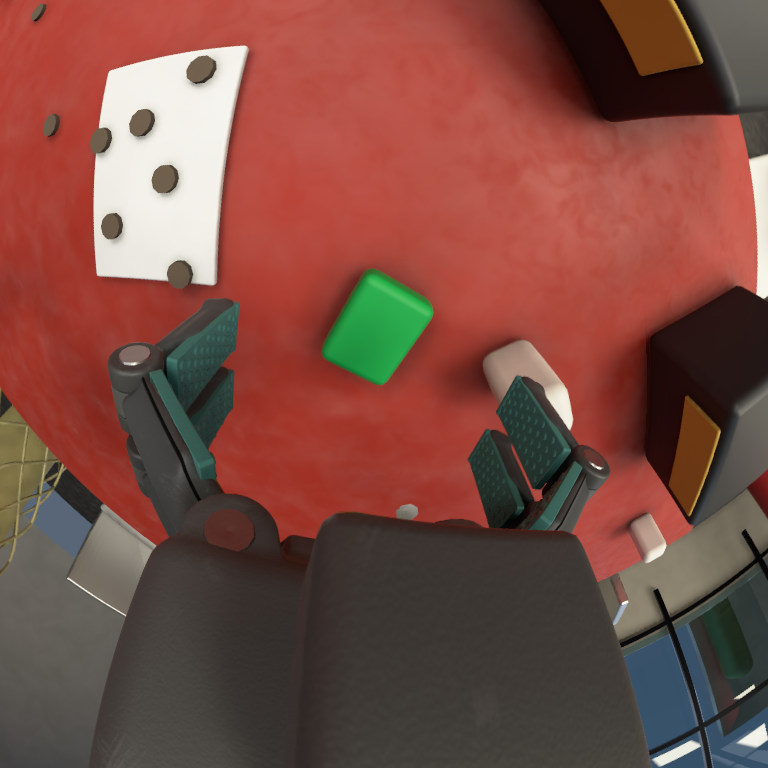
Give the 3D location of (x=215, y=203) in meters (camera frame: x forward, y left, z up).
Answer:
(0.206, 0.127, 0.136)

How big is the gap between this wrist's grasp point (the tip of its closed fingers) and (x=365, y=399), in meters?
0.179

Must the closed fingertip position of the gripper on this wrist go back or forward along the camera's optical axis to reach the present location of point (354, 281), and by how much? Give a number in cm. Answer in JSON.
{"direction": "forward", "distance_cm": 11.7}

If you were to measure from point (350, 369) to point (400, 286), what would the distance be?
0.248ft

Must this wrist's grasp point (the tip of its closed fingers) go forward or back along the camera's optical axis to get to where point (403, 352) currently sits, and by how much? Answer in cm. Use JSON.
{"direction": "forward", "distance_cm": 11.9}

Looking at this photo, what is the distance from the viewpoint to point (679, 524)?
0.537 m

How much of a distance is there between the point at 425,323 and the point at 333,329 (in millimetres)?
69

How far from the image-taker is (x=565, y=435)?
0.335 ft

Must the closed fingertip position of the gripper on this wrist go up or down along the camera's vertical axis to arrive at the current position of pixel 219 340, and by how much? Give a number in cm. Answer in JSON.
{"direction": "up", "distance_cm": 1.8}

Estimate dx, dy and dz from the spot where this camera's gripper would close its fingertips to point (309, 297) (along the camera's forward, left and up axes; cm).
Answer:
(12.3, 5.4, 7.3)

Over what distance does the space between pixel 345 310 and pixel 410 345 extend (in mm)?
56

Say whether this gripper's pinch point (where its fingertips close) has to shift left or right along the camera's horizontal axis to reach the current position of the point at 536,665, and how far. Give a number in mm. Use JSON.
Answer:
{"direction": "right", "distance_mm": 19}

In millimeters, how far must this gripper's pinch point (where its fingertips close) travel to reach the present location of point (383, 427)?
202

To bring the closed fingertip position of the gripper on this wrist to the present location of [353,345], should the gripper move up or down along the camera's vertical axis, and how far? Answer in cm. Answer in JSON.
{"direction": "up", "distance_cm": 3.2}

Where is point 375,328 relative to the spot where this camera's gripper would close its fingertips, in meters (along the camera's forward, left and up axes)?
(0.107, 0.000, 0.044)

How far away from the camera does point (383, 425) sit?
0.332 m

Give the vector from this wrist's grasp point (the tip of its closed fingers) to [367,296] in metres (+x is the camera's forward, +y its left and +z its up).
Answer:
(0.094, 0.006, 0.065)

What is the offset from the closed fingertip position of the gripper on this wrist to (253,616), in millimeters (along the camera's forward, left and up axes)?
(-103, 11, -26)

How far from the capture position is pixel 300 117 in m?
0.181

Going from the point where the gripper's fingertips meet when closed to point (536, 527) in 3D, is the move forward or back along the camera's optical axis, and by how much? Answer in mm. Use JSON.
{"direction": "back", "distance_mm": 67}
